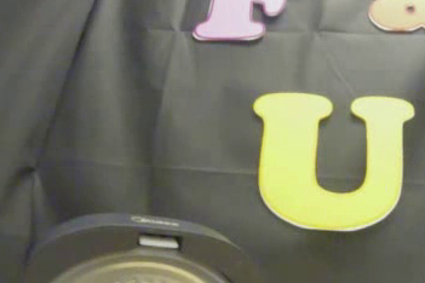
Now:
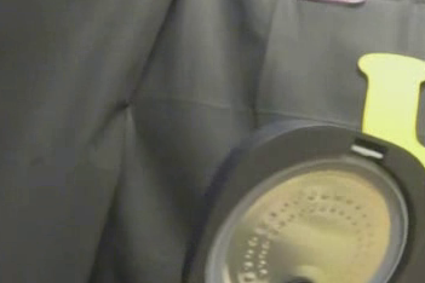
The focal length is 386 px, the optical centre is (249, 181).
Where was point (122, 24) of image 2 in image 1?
[23, 87]
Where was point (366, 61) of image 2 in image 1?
[261, 103]
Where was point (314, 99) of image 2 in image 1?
[209, 150]
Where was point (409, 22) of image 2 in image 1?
[310, 54]
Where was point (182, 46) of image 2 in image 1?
[82, 103]
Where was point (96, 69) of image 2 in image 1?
out of view
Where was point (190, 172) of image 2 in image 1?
hidden
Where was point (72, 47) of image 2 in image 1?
out of view
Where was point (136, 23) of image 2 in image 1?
[37, 83]
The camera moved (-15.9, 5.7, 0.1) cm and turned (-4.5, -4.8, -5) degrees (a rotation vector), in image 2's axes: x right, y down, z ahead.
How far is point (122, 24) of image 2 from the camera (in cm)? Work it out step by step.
In image 1: (23, 87)
Lens distortion: too large to triangulate
Estimated depth ~ 84.4 cm
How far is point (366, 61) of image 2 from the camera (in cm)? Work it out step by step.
In image 1: (261, 103)
Lens distortion: too large to triangulate
Estimated depth ~ 87.7 cm
